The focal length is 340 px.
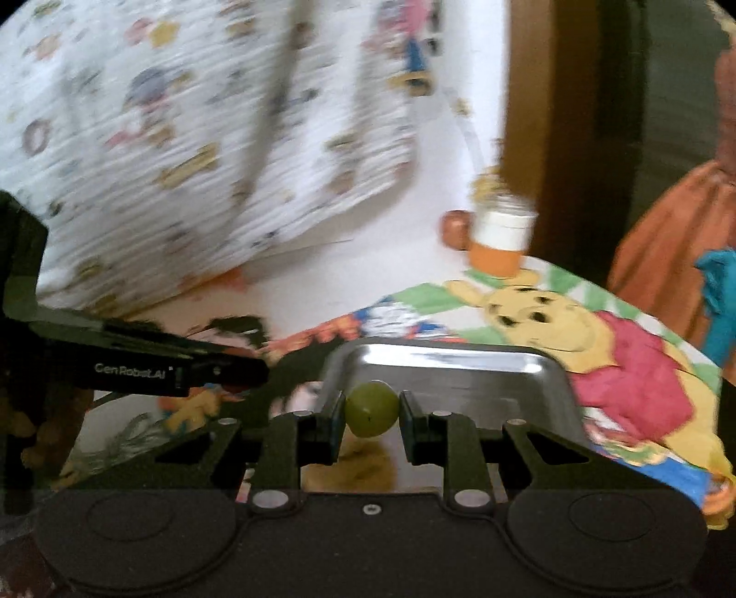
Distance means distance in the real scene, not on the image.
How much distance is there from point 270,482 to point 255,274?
15.12 inches

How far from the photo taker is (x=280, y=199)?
1.198ft

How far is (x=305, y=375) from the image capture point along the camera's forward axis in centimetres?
28.3

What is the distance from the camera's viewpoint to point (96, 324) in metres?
0.174

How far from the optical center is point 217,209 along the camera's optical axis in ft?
1.050

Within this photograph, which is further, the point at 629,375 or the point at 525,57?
the point at 525,57

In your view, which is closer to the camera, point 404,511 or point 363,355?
point 404,511

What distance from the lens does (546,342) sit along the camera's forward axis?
0.326m

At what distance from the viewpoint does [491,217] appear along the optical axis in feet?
1.317

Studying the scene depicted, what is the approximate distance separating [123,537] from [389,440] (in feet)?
0.673

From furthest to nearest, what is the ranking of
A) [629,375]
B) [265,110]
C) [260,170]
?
1. [260,170]
2. [265,110]
3. [629,375]

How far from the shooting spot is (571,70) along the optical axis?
35.9cm

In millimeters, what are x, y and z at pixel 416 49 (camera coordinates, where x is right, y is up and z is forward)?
(60, 361, 358)

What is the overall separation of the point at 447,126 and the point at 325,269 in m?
0.294

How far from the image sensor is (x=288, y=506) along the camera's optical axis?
0.053 metres

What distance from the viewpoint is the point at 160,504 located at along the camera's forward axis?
47mm

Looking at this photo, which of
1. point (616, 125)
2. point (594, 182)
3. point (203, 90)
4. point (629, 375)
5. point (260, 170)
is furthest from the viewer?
point (594, 182)

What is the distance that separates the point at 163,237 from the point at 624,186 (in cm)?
71.9

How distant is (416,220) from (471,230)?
0.105m

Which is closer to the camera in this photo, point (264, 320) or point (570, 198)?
point (264, 320)

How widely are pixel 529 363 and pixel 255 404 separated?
0.767 ft

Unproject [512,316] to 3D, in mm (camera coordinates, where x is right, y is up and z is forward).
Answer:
(159, 1, 366)

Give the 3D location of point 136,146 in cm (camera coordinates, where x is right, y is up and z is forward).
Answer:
(-21.9, 15.9, 23.5)
